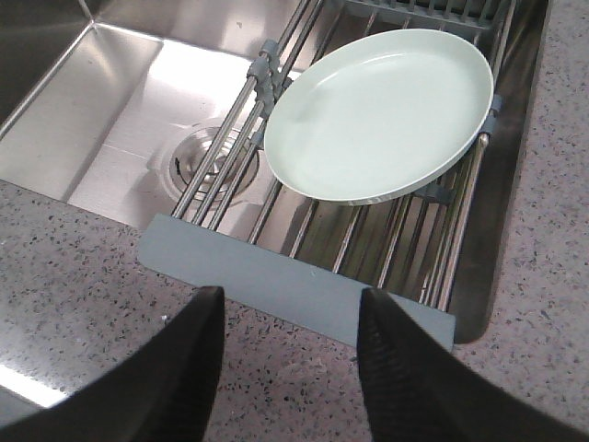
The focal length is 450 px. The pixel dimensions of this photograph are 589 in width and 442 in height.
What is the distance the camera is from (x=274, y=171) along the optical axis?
35.8cm

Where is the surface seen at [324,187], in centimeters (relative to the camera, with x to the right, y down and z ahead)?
(2.4, -1.6, 36.0)

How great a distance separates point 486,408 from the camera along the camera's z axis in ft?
0.221

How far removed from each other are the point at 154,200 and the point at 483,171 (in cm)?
37.0

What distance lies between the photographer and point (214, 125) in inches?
23.01

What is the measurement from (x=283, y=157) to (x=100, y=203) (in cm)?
27.0

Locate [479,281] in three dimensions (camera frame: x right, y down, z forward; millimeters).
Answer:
(109, 43, 268)

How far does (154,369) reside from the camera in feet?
0.251

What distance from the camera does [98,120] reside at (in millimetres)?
591

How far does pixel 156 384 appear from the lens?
0.072m

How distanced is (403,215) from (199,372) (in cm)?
29.7

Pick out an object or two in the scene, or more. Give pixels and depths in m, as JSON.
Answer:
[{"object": "speckled grey countertop", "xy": [75, 277], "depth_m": 0.276}]

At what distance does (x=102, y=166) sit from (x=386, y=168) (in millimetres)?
369

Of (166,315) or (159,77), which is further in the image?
(159,77)

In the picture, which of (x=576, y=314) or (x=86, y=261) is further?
(x=86, y=261)

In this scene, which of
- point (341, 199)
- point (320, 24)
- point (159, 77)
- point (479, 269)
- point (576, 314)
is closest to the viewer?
point (576, 314)

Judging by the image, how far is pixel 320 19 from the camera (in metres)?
0.470

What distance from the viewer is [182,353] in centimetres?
8.3
